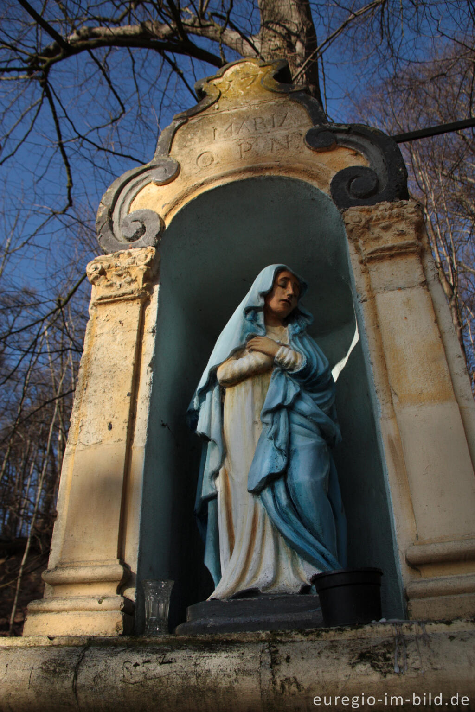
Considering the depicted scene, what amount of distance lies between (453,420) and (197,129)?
9.81ft

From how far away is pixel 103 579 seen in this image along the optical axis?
2762 mm

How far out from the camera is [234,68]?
4.74 m

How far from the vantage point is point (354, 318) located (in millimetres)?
4570

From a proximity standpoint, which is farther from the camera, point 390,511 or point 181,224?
point 181,224

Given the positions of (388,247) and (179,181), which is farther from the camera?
(179,181)

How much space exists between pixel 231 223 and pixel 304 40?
9.48 ft

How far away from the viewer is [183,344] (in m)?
4.25

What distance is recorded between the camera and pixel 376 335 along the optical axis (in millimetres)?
3127

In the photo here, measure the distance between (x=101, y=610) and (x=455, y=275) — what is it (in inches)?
227

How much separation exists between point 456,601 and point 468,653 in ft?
1.99

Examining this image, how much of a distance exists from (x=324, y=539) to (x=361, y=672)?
1.14m

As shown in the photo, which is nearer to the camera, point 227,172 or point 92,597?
point 92,597

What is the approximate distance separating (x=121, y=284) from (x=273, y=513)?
179cm

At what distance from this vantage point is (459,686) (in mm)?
1670

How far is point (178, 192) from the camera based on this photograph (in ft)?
13.6

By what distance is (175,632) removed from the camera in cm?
280

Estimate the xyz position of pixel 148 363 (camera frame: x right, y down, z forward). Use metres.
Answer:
(-0.54, 0.05, 3.49)

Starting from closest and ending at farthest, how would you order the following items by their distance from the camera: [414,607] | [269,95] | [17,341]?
[414,607], [269,95], [17,341]

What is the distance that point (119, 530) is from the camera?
294cm

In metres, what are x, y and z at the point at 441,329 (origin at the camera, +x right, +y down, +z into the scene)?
(1.08, -0.14, 3.05)

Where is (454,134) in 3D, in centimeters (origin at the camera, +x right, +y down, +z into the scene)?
(321, -328, 849)

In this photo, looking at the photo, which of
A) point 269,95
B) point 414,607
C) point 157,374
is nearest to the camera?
point 414,607
